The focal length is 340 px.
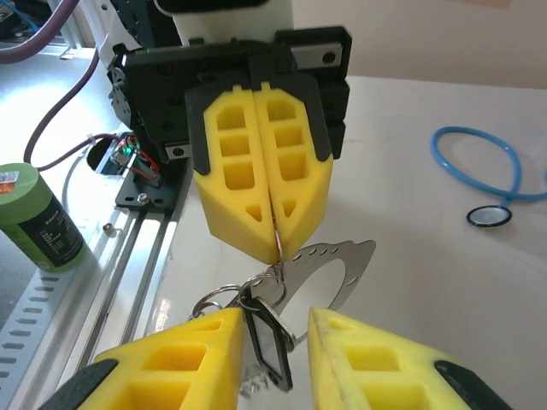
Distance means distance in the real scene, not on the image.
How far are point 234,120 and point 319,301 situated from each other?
24.5 centimetres

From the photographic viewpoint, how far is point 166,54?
0.14 meters

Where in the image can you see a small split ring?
[214, 299]

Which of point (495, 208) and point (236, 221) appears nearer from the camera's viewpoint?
point (236, 221)

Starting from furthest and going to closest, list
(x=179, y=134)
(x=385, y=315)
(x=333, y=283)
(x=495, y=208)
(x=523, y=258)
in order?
(x=495, y=208), (x=523, y=258), (x=333, y=283), (x=385, y=315), (x=179, y=134)

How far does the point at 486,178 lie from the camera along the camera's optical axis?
0.45 meters

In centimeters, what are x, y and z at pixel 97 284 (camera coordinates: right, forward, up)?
(-17.3, 33.1, -7.9)

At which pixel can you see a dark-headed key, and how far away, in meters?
(267, 346), 0.127 meters

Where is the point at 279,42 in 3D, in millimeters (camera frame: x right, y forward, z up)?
(3, 150, 73)

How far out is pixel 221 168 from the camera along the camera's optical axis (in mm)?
117

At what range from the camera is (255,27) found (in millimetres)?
147

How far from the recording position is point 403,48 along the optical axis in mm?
625

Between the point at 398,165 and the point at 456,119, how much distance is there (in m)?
0.17

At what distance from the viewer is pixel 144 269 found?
0.34 meters

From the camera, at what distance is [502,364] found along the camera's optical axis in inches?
11.65

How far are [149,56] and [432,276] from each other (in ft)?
1.10

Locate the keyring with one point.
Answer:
(283, 291)

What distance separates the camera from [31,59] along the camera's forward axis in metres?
0.62

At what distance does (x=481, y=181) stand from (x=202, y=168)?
450 mm

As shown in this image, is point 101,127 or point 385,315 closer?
point 385,315
